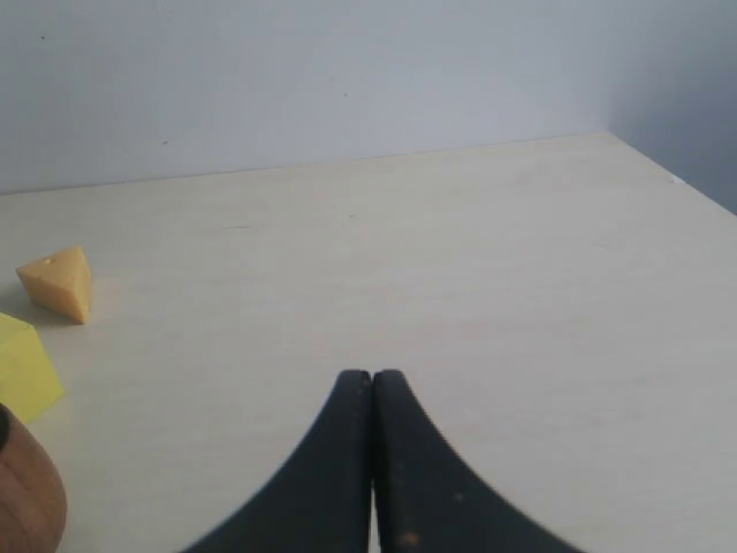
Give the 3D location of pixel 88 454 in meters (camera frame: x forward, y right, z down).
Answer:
(0.321, -0.156, 0.113)

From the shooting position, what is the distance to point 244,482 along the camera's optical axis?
302 millimetres

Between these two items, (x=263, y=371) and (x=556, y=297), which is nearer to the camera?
(x=263, y=371)

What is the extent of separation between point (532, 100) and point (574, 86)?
50 mm

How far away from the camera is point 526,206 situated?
0.555 metres

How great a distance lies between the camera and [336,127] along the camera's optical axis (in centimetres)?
66.1

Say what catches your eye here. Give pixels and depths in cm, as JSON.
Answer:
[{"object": "cheese wedge", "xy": [58, 282], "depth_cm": 41.6}]

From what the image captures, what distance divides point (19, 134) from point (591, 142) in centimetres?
65.3

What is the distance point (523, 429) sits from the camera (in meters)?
0.326

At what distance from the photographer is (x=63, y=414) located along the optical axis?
1.147 ft

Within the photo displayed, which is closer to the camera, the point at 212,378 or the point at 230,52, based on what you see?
the point at 212,378

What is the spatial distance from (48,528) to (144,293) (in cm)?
22.8

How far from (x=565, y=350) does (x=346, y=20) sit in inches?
16.27

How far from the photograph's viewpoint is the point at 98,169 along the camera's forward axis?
25.93 inches

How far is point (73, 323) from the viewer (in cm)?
42.9

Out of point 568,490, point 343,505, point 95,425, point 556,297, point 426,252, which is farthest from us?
point 426,252

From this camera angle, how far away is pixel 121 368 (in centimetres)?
38.6

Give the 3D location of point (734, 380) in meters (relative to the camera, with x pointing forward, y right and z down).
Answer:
(0.351, 0.225, 0.078)
